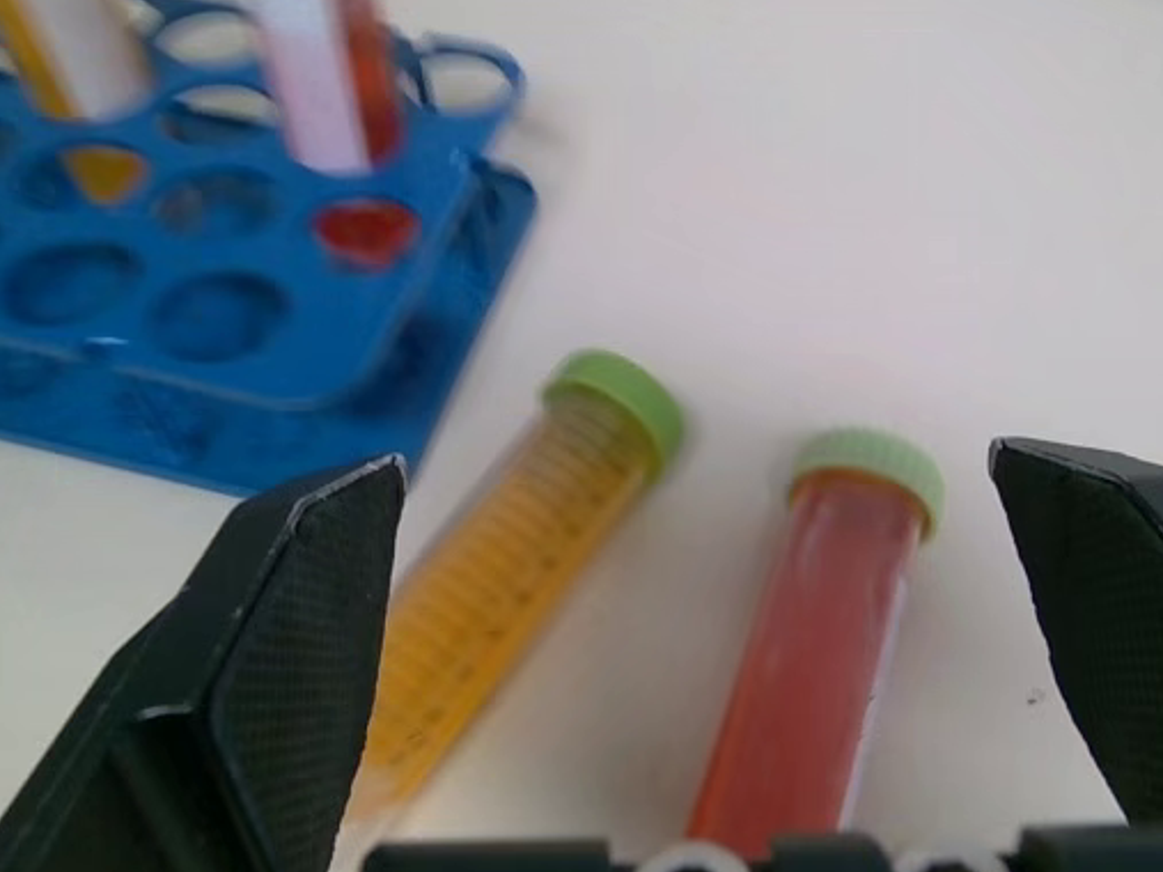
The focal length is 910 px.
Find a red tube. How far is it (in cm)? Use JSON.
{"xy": [815, 632], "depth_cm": 17.1}
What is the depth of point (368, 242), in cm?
20.5
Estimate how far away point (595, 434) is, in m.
0.201
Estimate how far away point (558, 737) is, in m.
0.181
